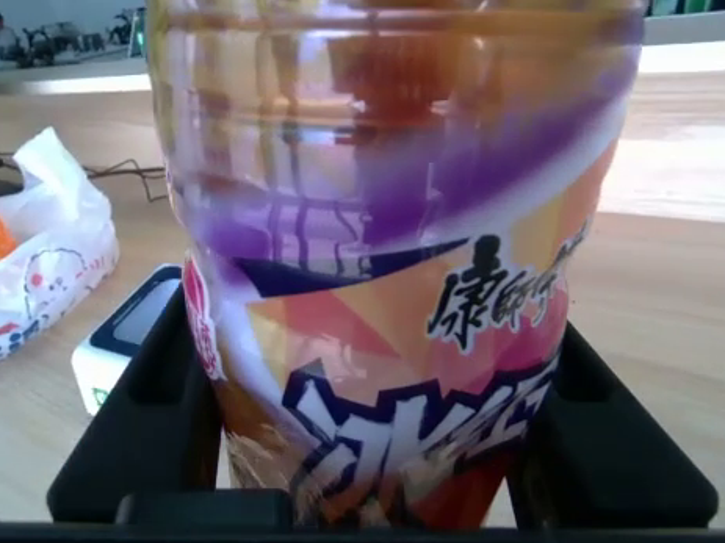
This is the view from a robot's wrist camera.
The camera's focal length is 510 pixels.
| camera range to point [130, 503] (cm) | 6 |
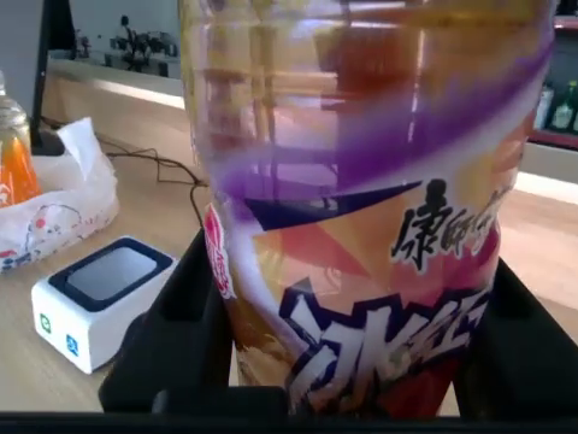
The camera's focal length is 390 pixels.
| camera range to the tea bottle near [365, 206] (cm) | 6 |
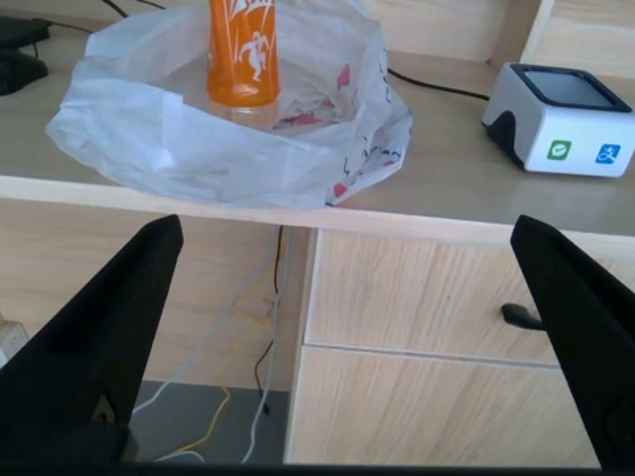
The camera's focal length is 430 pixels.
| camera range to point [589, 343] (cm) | 9 |
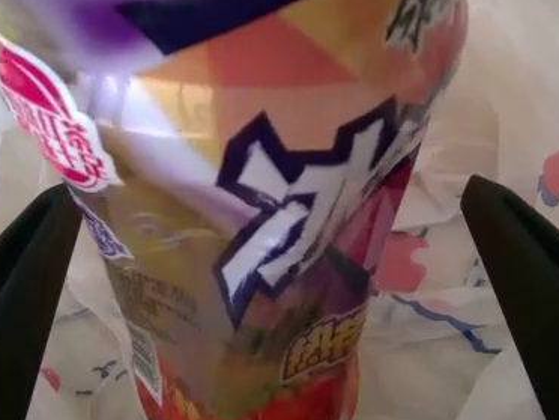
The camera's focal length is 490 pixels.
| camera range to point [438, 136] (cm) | 22 |
